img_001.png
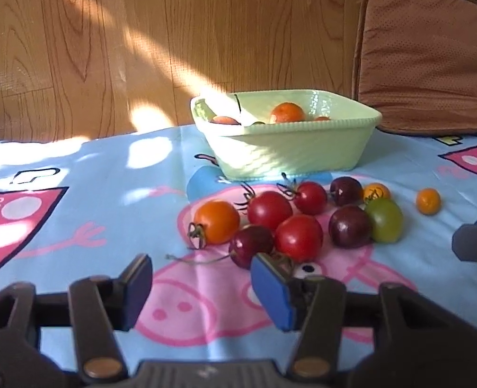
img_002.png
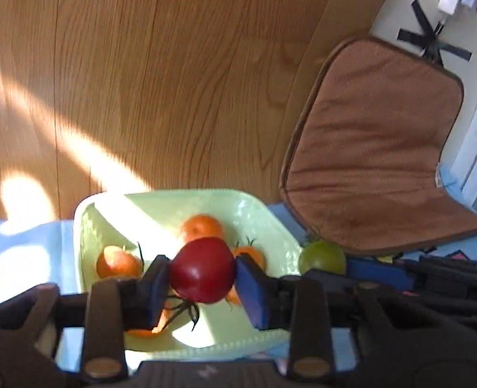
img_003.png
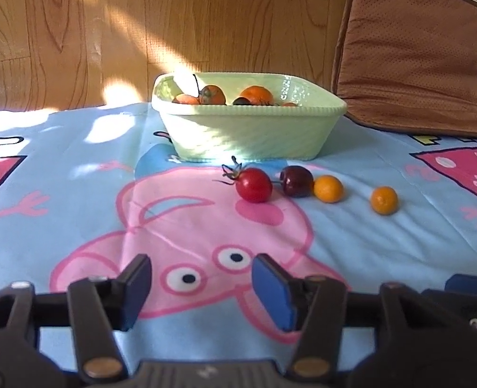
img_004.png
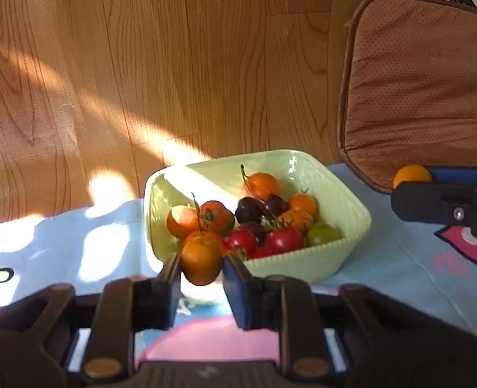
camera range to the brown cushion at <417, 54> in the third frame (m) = 0.502
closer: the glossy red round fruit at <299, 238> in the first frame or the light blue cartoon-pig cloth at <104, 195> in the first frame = glossy red round fruit
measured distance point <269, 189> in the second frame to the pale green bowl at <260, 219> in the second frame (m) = 0.143
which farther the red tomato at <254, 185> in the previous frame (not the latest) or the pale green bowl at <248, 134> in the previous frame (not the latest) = pale green bowl
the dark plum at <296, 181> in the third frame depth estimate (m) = 0.253
